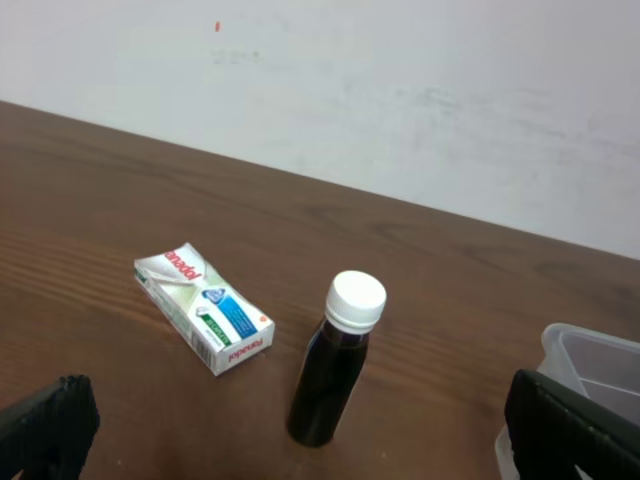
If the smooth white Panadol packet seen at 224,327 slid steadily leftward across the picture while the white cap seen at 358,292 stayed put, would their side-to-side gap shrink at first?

No

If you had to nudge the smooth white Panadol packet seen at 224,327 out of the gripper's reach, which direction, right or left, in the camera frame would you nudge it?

Left

